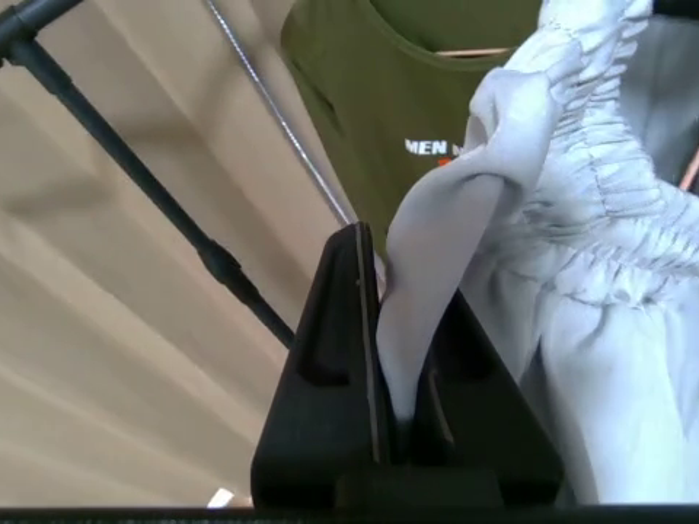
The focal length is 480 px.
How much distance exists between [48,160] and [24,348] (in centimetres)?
34.6

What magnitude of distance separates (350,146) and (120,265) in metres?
0.410

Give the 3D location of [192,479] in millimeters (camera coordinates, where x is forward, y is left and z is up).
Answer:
(1167, 392, -543)

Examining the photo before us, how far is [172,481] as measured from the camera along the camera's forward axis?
45.06 inches

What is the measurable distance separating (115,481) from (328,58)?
41.34 inches

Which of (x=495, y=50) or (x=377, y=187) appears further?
(x=377, y=187)

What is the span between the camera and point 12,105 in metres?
0.550

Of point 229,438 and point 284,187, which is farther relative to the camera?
point 229,438

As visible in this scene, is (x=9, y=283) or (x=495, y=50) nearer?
(x=495, y=50)

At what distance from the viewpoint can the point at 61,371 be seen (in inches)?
32.23

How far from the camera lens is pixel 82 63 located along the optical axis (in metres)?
0.549

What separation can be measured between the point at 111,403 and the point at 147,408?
0.072 metres

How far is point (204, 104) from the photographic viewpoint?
0.616 m

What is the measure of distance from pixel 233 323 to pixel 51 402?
35.9 cm

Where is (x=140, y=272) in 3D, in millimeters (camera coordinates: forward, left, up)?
(752, 336, -17)

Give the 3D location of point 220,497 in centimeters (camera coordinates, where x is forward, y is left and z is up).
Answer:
(125.9, 34.9, -63.2)

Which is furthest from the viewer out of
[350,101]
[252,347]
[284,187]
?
[252,347]

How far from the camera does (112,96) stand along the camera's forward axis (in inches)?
22.89

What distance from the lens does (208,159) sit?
0.673m

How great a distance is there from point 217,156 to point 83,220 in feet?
0.695

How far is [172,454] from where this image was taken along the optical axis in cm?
107.8

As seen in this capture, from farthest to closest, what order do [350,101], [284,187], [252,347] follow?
[252,347], [284,187], [350,101]

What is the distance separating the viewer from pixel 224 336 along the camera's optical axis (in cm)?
90.4
